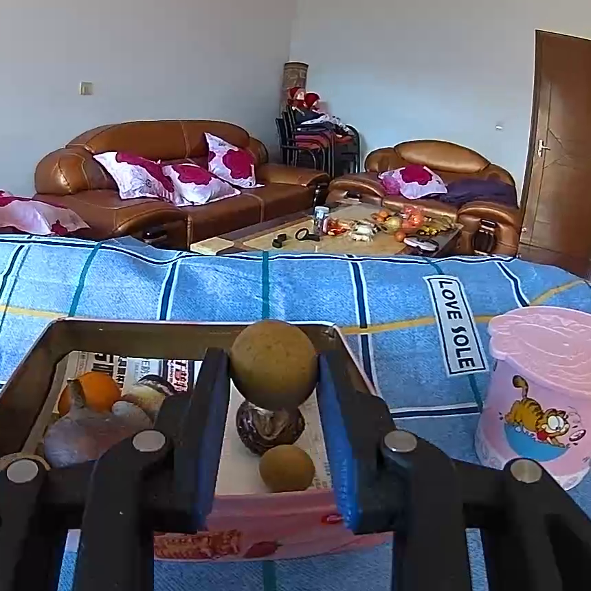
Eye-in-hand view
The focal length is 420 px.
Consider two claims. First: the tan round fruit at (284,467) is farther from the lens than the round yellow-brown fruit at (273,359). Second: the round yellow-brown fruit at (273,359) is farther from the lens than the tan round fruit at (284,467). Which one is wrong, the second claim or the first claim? the second claim
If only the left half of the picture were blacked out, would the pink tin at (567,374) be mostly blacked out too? no
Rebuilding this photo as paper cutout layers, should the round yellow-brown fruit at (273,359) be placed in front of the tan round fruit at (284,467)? yes
